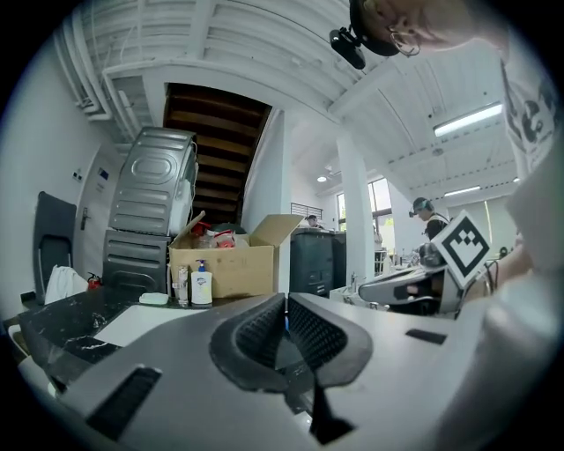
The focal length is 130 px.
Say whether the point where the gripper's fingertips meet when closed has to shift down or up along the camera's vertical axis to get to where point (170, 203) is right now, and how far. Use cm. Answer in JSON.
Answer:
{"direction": "up", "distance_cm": 19.5}

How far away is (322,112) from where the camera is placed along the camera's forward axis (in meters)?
1.235

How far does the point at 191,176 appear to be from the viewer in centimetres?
107.0

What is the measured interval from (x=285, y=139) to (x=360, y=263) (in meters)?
1.462

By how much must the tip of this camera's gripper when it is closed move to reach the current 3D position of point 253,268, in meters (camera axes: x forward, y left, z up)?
(0.557, 0.163, -0.173)

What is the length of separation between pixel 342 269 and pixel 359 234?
48.3cm

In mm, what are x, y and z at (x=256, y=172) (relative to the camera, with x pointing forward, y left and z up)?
(2000, 429, 840)

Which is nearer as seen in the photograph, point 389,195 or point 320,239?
point 320,239

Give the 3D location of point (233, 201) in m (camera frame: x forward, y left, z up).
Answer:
(2.233, 0.878, 0.420)

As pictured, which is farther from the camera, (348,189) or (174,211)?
(348,189)

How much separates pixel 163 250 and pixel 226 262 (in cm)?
48.9

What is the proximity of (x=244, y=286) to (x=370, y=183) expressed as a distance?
286.04 inches

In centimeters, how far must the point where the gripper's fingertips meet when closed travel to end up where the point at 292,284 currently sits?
122.2

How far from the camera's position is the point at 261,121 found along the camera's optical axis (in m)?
1.427

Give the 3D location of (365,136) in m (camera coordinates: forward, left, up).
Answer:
(1.683, -1.303, 1.402)

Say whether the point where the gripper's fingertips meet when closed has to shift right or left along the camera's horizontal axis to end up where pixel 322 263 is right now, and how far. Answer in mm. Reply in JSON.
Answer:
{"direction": "right", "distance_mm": 403}

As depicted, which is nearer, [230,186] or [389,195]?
[230,186]

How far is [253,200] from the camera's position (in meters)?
1.909

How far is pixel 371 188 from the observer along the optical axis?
5.741 meters

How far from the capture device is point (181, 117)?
1.094 meters

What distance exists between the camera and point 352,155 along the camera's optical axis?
4.606 ft

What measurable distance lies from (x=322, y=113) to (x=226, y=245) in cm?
169.4

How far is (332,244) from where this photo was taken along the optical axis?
147.9 centimetres

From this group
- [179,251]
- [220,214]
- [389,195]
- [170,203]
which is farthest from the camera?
[389,195]

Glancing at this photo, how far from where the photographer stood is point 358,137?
155.6 cm

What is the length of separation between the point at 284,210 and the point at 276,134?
3.271 ft

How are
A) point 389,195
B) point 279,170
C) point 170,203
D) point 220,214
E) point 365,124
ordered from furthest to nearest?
point 389,195 → point 220,214 → point 365,124 → point 279,170 → point 170,203
